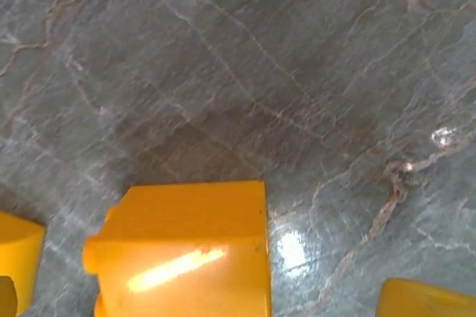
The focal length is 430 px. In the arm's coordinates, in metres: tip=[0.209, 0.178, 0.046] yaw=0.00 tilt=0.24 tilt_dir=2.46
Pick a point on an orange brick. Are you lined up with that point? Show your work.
Orange brick: at (187, 284)
Going straight down, the gripper lands at: (199, 295)
Gap right in the picture ≈ -0.003 m
Gap up in the picture ≈ 0.003 m
Picture right, in the arm's axes = (cos(yaw), sin(yaw)) = (cos(0.00), sin(0.00)) = (1.000, 0.000)
Picture up, in the arm's axes = (-sin(yaw), cos(yaw)) = (0.000, 1.000)
Move = gap right · picture right + gap up · picture up = -0.003 · (1.000, 0.000) + 0.003 · (0.000, 1.000) = (-0.003, 0.003) m
New position = tip + move = (0.209, 0.178) + (-0.003, 0.003) = (0.206, 0.181) m
Length of the move = √((-0.003)² + 0.003²) = 0.004 m
Lined up (within 0.02 m)? 0.004 < 0.02, so yes
